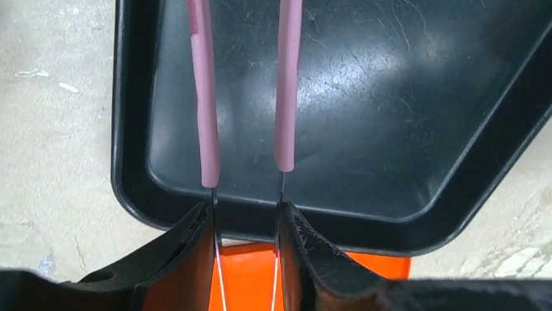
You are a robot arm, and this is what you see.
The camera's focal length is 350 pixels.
(1) Compute the distance from the fingertips to the black tray at (452, 38).
Solution: 15.0 cm
